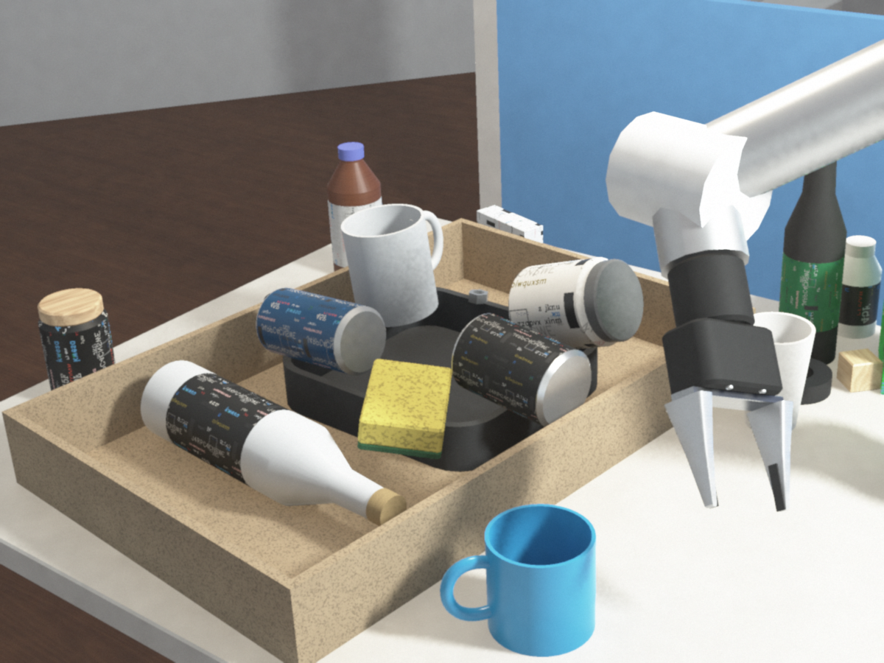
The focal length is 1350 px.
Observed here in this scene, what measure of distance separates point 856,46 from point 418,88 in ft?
10.502

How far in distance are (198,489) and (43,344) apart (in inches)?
10.35

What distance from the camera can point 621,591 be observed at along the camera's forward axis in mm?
1053

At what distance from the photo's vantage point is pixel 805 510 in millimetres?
1143

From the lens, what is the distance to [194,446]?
1210mm

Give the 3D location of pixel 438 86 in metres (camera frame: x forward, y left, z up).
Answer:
(4.718, 0.012, 0.858)

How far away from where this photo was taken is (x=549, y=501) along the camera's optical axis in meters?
1.159

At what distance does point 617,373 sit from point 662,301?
0.093 m

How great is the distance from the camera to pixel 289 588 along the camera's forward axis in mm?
951

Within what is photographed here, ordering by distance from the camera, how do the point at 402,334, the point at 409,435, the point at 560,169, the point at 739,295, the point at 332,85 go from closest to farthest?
1. the point at 739,295
2. the point at 409,435
3. the point at 402,334
4. the point at 560,169
5. the point at 332,85

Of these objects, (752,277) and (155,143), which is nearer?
(752,277)

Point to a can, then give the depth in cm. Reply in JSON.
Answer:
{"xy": [321, 331], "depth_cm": 124.7}

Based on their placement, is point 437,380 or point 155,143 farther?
point 155,143

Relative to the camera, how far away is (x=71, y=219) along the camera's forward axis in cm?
368.8

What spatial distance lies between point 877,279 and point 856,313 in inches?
1.62

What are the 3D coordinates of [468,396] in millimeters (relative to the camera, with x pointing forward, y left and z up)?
(1336, -26, -65)

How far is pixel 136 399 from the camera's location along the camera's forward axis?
4.269 ft

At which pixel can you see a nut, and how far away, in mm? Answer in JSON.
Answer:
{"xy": [478, 296], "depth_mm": 1417}

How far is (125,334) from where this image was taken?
3009 millimetres
